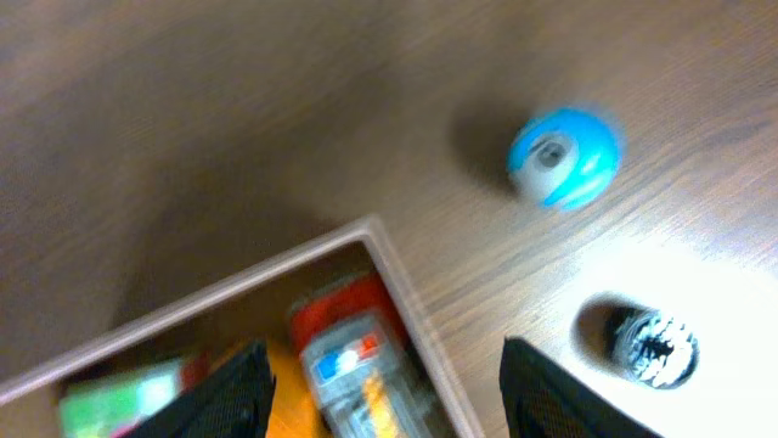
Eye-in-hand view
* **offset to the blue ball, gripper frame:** Right by 94 millimeters, up by 13 millimeters and forward by 134 millimeters
